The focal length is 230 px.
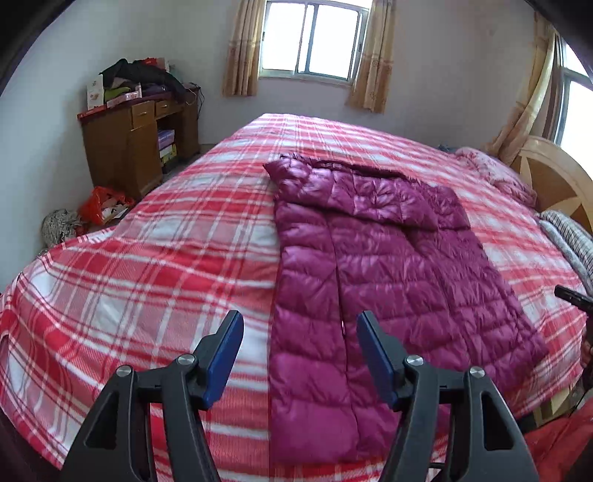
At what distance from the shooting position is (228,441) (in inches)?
4.98

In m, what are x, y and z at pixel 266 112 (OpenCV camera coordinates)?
(-0.322, -1.383, 1.914)

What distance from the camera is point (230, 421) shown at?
139mm

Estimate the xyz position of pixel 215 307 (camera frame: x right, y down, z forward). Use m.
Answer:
(-0.084, 0.054, 0.215)

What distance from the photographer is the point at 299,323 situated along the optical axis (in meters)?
0.212

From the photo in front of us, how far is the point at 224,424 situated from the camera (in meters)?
0.136

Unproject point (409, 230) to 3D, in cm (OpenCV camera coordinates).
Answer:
(18.9, -4.1, 35.8)

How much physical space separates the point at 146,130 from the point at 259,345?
1.672 meters

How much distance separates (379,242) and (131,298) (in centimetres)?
32.9

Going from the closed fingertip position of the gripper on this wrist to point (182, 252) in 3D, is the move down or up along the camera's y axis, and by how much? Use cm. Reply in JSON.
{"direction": "up", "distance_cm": 3.7}

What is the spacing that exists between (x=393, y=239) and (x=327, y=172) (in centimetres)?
18.6

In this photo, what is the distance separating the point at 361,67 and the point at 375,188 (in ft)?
6.387

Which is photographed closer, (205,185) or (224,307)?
(224,307)

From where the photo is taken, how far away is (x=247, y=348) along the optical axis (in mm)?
190

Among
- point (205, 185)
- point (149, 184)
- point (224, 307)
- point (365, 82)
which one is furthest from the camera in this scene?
point (365, 82)

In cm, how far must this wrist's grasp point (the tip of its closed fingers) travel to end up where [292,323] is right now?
8.6

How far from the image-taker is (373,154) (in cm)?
75.8

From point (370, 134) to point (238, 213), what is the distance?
3.649 feet

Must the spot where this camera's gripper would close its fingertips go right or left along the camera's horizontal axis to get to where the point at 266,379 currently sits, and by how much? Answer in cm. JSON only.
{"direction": "left", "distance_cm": 2.7}

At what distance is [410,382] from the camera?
6.5cm

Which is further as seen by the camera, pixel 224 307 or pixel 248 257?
pixel 248 257

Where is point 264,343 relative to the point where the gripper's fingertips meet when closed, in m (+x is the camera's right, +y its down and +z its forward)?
(-0.031, 0.048, 0.068)

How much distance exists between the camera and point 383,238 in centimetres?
32.6

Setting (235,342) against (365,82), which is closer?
(235,342)

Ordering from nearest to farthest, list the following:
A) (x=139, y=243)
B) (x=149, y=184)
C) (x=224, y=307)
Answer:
(x=224, y=307) → (x=139, y=243) → (x=149, y=184)

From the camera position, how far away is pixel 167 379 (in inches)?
2.38

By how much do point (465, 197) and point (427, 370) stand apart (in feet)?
2.563
